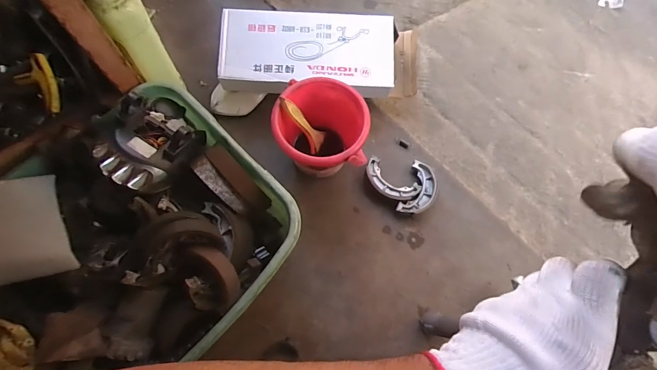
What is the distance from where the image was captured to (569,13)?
3.568 feet

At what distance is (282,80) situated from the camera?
614 millimetres

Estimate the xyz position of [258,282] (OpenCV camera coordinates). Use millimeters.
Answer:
(-87, 121, 448)

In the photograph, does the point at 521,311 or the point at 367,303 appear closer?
the point at 521,311

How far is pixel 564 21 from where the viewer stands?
104.8cm

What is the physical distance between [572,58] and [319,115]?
0.758 meters

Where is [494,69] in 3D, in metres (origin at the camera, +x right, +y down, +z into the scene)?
(0.389, -0.270, 0.848)

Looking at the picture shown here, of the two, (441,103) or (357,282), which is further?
(441,103)

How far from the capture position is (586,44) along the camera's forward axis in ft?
3.297

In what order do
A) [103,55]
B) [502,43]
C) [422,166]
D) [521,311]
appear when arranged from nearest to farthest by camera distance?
1. [521,311]
2. [103,55]
3. [422,166]
4. [502,43]

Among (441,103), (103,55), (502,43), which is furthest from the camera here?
(502,43)

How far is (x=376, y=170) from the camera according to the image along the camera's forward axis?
0.671 meters

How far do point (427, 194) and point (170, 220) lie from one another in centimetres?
42.8

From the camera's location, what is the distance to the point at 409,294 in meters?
0.603

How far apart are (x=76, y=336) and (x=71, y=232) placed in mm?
136

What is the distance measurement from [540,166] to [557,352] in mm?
608

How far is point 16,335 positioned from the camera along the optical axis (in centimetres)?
42.6

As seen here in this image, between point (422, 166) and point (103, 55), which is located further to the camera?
point (422, 166)

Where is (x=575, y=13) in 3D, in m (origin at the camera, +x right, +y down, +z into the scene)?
(0.746, -0.521, 1.096)

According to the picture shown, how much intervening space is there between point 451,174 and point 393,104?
188 mm

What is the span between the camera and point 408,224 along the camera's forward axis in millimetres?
650

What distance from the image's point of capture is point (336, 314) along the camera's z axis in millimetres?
586

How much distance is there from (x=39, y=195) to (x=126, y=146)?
14.0 centimetres
